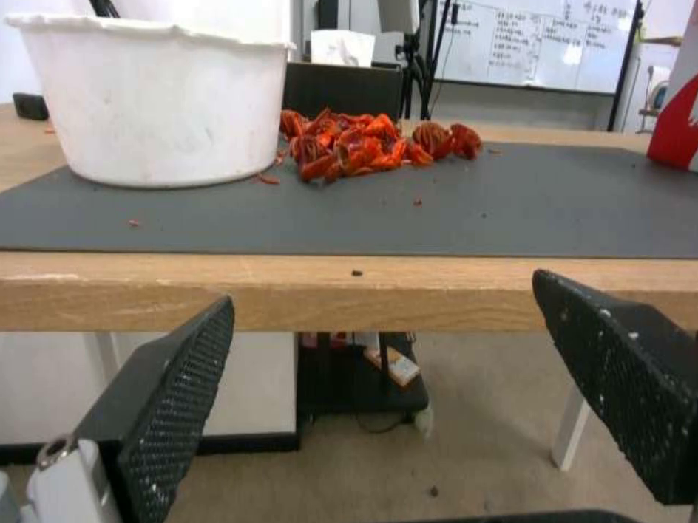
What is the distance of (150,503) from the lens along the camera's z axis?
72 mm

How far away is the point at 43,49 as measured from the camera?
0.824 feet

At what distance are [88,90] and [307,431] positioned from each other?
1025mm

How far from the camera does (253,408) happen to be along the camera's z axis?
40.81 inches

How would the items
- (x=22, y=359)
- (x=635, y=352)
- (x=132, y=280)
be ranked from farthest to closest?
(x=22, y=359) → (x=132, y=280) → (x=635, y=352)

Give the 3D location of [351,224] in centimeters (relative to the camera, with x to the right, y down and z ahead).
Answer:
(0.1, -1.9, 25.1)

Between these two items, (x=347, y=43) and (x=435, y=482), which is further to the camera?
(x=435, y=482)

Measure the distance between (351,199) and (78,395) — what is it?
3.403ft

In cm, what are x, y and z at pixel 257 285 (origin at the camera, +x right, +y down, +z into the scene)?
(-4.7, 0.9, 18.3)

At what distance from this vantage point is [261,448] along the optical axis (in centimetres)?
107.5

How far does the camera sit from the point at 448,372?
4.591ft

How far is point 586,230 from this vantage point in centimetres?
26.7

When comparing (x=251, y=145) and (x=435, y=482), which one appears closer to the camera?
(x=251, y=145)

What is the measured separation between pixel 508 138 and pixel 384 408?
0.754 m

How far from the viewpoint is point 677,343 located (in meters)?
0.076

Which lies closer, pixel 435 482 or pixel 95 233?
pixel 95 233

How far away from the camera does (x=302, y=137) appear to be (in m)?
0.354

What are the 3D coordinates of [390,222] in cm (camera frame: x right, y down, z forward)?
(2.9, -2.1, 25.8)

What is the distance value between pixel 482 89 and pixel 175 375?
3.077 m

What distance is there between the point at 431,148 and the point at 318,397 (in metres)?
0.860

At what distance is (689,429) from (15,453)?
141.0 cm

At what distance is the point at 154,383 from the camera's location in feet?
0.255

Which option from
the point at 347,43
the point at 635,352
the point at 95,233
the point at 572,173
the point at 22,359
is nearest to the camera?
the point at 635,352
